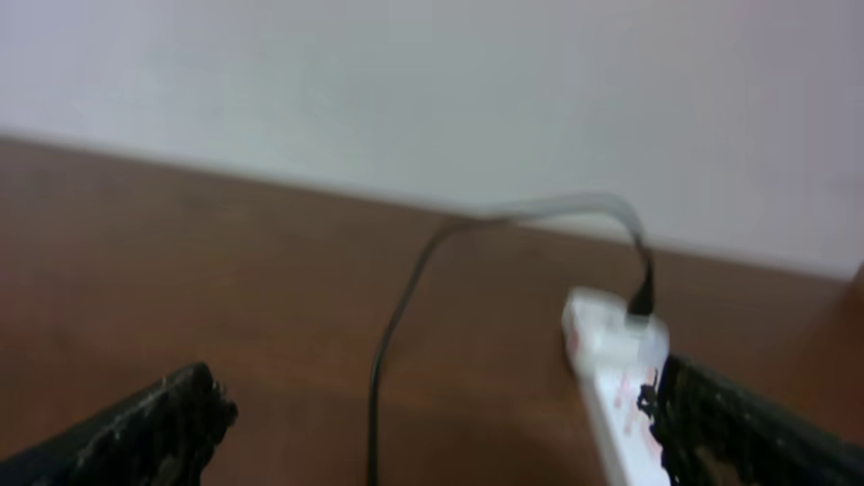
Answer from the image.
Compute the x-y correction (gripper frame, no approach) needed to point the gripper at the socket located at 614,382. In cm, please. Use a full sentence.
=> The sideways and vertical offset from the gripper's axis to the socket located at 614,382 is 13.7 centimetres to the right and 15.8 centimetres down.
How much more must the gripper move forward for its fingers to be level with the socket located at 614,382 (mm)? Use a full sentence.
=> The remaining forward travel before the fingers are even with the socket located at 614,382 is 178 millimetres.
